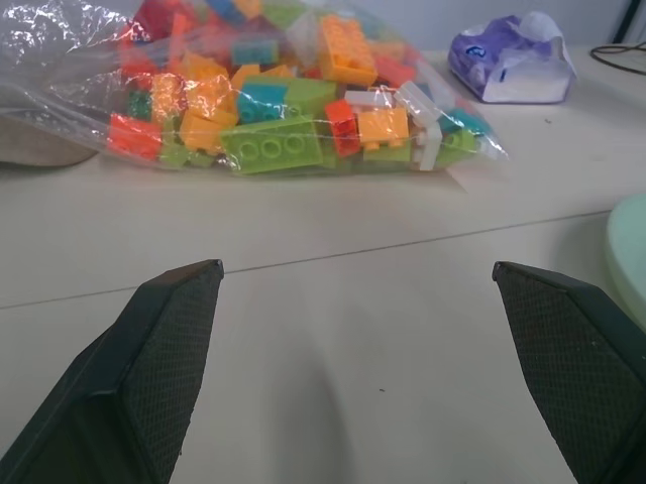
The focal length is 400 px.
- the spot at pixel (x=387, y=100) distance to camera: 0.26 meters
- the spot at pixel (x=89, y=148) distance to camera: 0.28 meters
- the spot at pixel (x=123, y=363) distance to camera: 0.06 meters
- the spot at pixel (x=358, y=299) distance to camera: 0.20 meters
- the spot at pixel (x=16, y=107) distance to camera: 0.24 meters
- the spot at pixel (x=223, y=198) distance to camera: 0.26 meters
